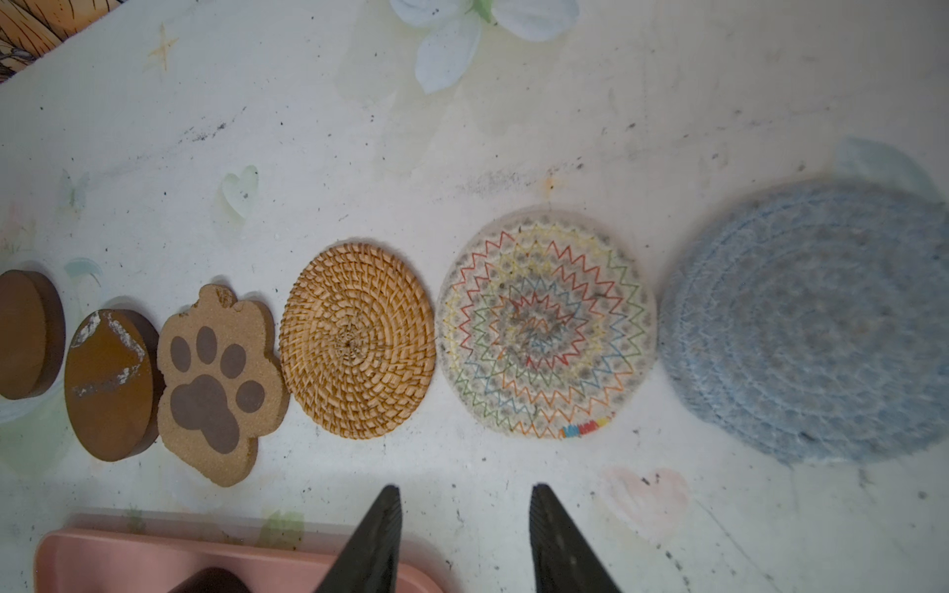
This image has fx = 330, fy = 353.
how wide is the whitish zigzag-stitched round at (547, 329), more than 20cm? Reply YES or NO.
NO
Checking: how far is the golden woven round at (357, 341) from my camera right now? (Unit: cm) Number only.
19.3
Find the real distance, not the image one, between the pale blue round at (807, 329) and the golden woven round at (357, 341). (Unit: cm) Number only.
20.7
